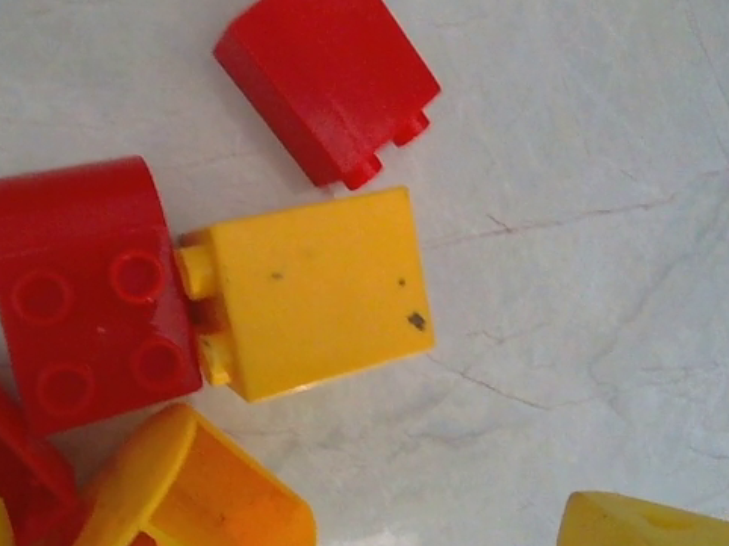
Operator: In 'from the camera, the yellow brick near (313, 291) is on the ___ of the studded red brick near (83, 291)', which option is correct, right or left?
[a] right [b] left
Robot: [a]
Operator: If you tore the picture into two strips with a vertical tear separating the studded red brick near (83, 291) from the yellow brick near (313, 291), which strip would the studded red brick near (83, 291) be on, the left or right strip?
[a] right [b] left
Robot: [b]
